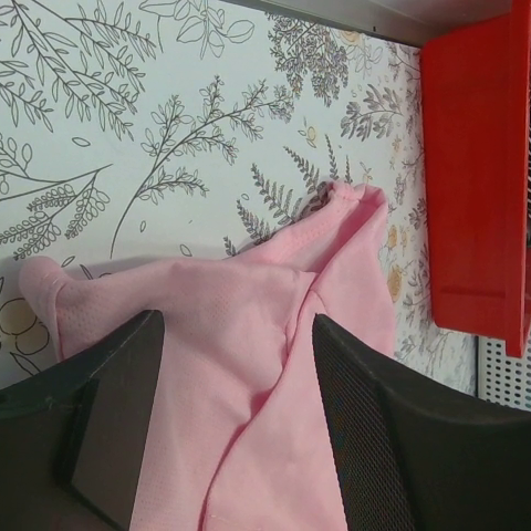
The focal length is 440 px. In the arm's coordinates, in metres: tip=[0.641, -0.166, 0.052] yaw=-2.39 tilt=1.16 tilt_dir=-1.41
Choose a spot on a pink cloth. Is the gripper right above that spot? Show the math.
Pink cloth: at (238, 459)
Where the gripper would land: (196, 317)
Offset right in the image: about 0.031 m
Offset up in the image: about -0.065 m
Image right, in the arm's axes = (cos(yaw), sin(yaw)) = (cos(-2.39), sin(-2.39)) = (-0.731, -0.683)
Image up, in the arm's axes = (-sin(yaw), cos(yaw)) = (0.683, -0.731)
Move = offset right * image right + offset up * image up = 0.031 * (-0.731, -0.683) + (-0.065) * (0.683, -0.731) = (-0.067, 0.026) m
Goal = tip + move = (0.641, -0.166) + (-0.067, 0.026) = (0.574, -0.140) m
Distance to move = sqrt((-0.067)^2 + 0.026^2) = 0.072 m
Lined up (within 0.02 m)? 0.072 >= 0.02, so no
